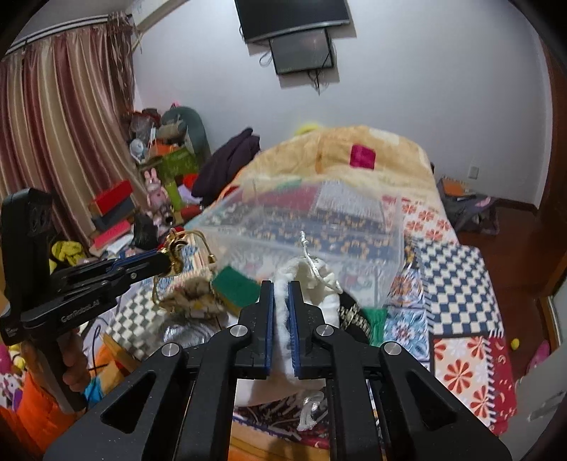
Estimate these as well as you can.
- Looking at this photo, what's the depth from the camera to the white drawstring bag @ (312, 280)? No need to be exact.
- 144 mm
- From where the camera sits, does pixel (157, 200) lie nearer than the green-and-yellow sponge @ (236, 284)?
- no
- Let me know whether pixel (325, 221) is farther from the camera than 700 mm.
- no
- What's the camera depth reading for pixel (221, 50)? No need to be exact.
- 1202 mm
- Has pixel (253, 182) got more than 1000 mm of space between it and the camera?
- no
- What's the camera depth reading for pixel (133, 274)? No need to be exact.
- 149 mm
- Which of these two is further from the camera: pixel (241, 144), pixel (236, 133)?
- pixel (236, 133)
